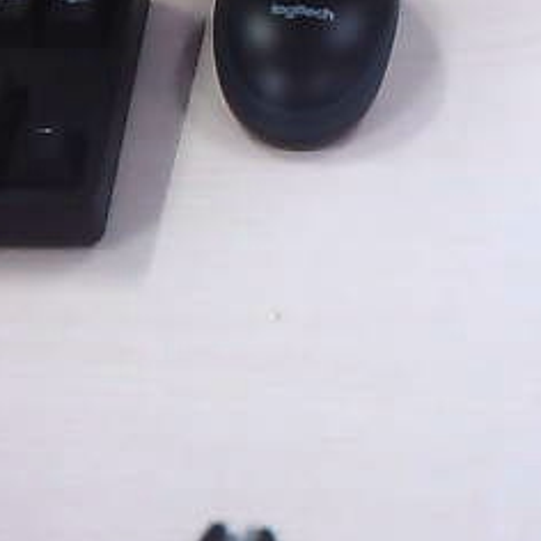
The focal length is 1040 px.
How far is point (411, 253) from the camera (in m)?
0.294
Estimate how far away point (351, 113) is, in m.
0.324
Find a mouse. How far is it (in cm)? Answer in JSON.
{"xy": [303, 42], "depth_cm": 32.1}
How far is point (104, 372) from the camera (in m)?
0.256
